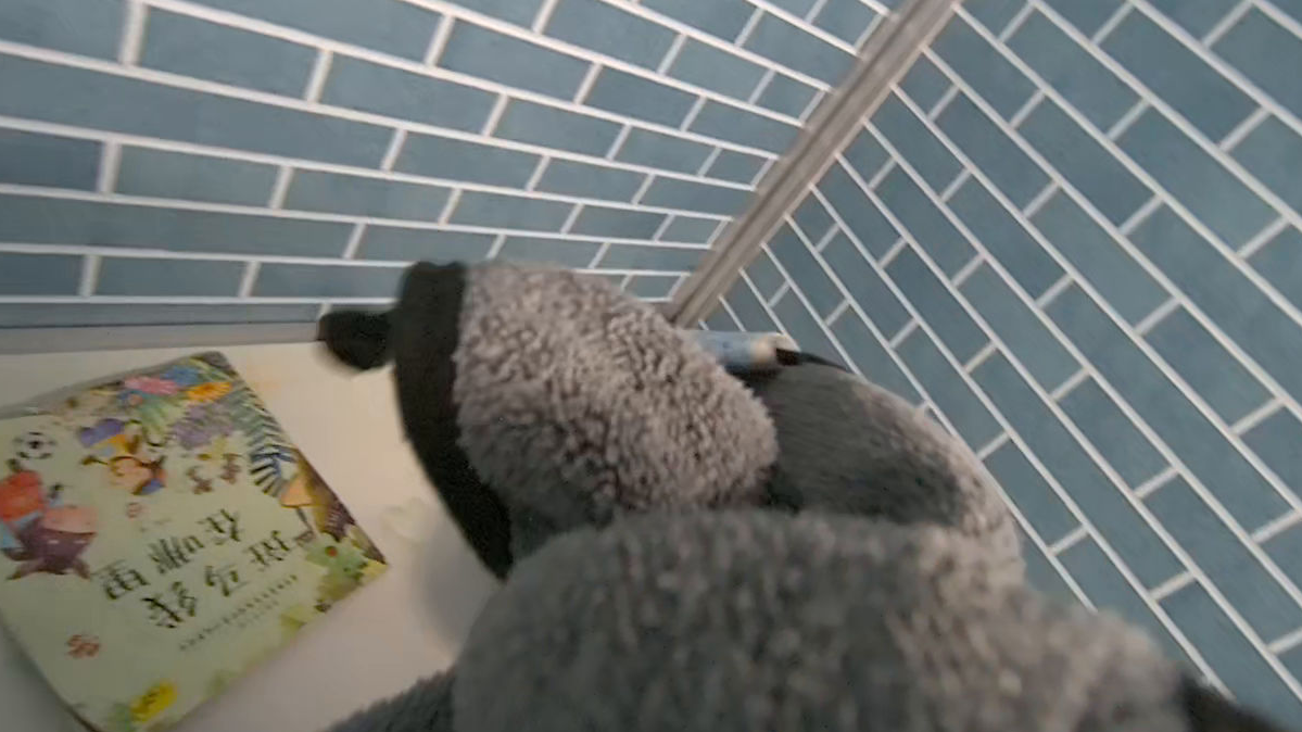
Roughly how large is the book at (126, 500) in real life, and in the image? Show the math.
Actual size ≈ 18.8 cm
Endpoints: (49, 397), (251, 666)
Size in pixels = √((251 − 49)² + (666 − 397)²) = 336 px
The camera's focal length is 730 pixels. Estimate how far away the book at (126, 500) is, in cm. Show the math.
Depth = focal length × actual size / size in pixels = 730 × 18.8 / 336 = 40.8 cm
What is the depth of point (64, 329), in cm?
47.1
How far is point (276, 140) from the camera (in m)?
0.453
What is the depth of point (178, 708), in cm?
36.1
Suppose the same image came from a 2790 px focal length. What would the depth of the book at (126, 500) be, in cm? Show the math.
Depth = focal length × actual size / size in pixels = 2790 × 18.8 / 336 = 156.1 cm
